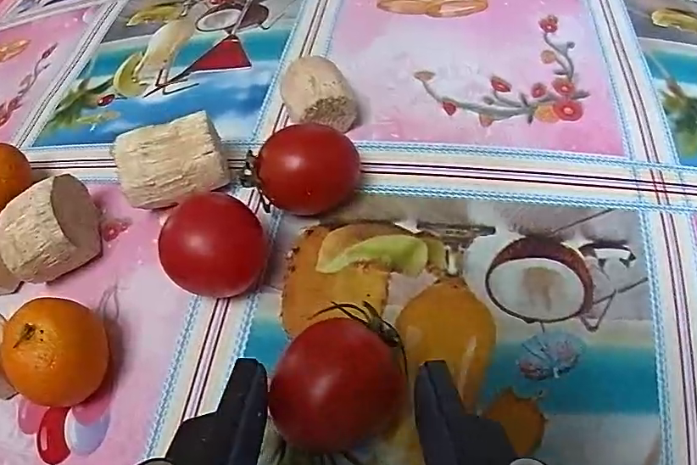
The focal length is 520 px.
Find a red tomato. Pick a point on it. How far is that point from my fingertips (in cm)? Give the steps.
Where the fingertips would meet: pixel (342, 383), depth ≈ 12.9 cm
Red tomato: pixel (213, 243), depth ≈ 14.4 cm
Ahead = object depth - fingertip depth = 14.4 - 12.9 = 1.5 cm
Right of the fingertips ≈ -3.6 cm
Down from the fingertips ≈ -3.6 cm
Straight-line distance = √(ahead² + right² + down²) = √(1.5² + (-3.6)² + (-3.6)²) = 5.3 cm
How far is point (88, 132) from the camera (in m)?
0.22
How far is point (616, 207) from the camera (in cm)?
15.8
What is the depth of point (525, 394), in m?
0.13
